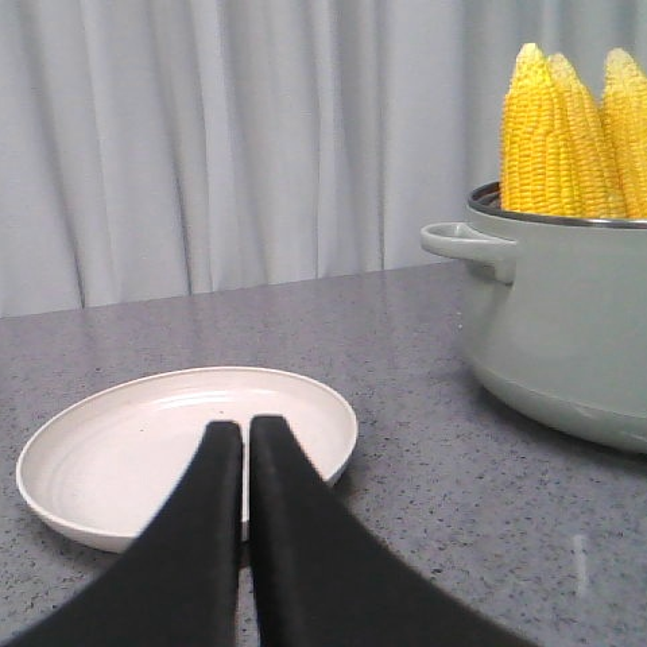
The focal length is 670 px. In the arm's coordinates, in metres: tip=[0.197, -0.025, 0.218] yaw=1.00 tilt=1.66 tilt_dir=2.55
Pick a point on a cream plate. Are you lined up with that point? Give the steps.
Cream plate: at (103, 452)
Where the gripper would land if lowered straight down: below the image
Gap right in the image: about -0.096 m
Gap up in the image: about 0.271 m
Image right, in the arm's axes = (cos(yaw), sin(yaw)) = (cos(1.00), sin(1.00)) = (0.540, 0.841)
Image up, in the arm's axes = (-sin(yaw), cos(yaw)) = (-0.841, 0.540)
Move = gap right * image right + gap up * image up = -0.096 * (0.540, 0.841) + 0.271 * (-0.841, 0.540) = (-0.280, 0.066) m
Target = tip + move = (0.197, -0.025) + (-0.280, 0.066) = (-0.083, 0.041) m
Distance to move = sqrt((-0.280)^2 + 0.066^2) = 0.288 m
Lined up (within 0.02 m)? 0.288 >= 0.02, so no
